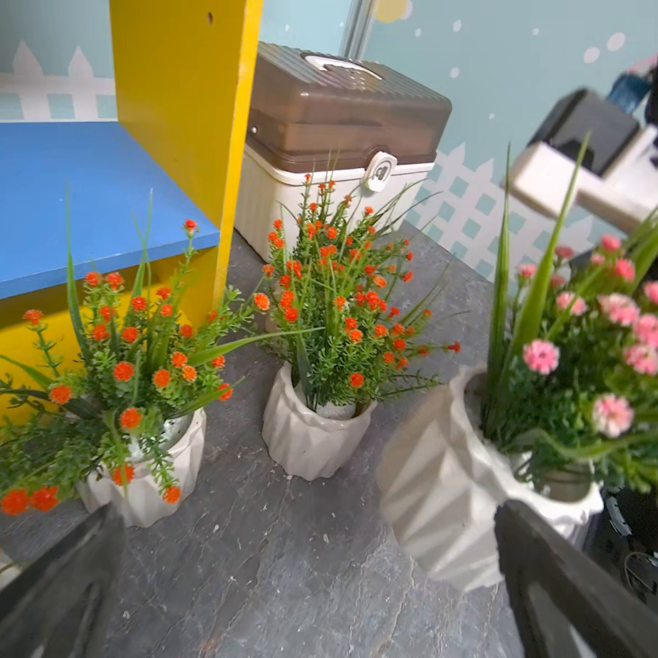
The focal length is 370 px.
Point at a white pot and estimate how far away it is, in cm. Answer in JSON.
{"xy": [312, 442], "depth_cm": 29.0}
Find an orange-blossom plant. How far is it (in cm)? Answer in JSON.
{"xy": [334, 279], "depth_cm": 25.2}
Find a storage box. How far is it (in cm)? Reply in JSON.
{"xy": [341, 119], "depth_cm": 43.9}
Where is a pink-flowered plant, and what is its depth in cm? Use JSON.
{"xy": [623, 401], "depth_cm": 12.7}
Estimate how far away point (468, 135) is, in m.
0.667
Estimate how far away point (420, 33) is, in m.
0.674
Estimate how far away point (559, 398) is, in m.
0.145
